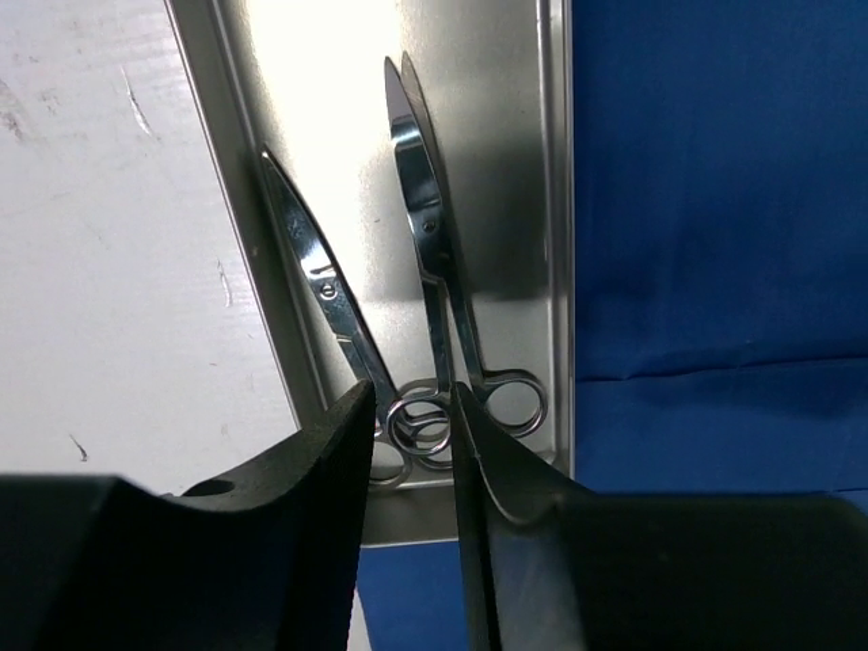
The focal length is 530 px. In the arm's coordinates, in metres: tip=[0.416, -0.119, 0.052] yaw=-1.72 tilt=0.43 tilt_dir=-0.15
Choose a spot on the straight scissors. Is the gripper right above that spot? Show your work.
Straight scissors: at (417, 162)
Spot straight below the gripper: (416, 328)
Offset right in the image: about 0.001 m
Offset up in the image: about 0.057 m
Image right, in the arm's axes = (cos(yaw), sin(yaw)) = (cos(-1.72), sin(-1.72)) = (-0.149, -0.989)
Image up, in the arm's axes = (-sin(yaw), cos(yaw)) = (0.989, -0.149)
Move = offset right * image right + offset up * image up = 0.001 * (-0.149, -0.989) + 0.057 * (0.989, -0.149) = (0.056, -0.009) m
Target = tip + move = (0.416, -0.119) + (0.056, -0.009) = (0.472, -0.128) m
Length of the move = sqrt(0.056^2 + (-0.009)^2) = 0.057 m
Lined up (within 0.02 m)? 0.057 >= 0.02, so no
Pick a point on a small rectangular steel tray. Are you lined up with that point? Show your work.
Small rectangular steel tray: at (285, 73)
Spot straight below the gripper: (416, 328)
Offset right in the image: about -0.036 m
Offset up in the image: about 0.080 m
Image right, in the arm's axes = (cos(yaw), sin(yaw)) = (cos(-1.72), sin(-1.72)) = (-0.149, -0.989)
Image up, in the arm's axes = (-sin(yaw), cos(yaw)) = (0.989, -0.149)
Move = offset right * image right + offset up * image up = -0.036 * (-0.149, -0.989) + 0.080 * (0.989, -0.149) = (0.084, 0.024) m
Target = tip + move = (0.416, -0.119) + (0.084, 0.024) = (0.500, -0.095) m
Length of the move = sqrt(0.084^2 + 0.024^2) = 0.087 m
Lined up (within 0.02 m)? 0.087 >= 0.02, so no
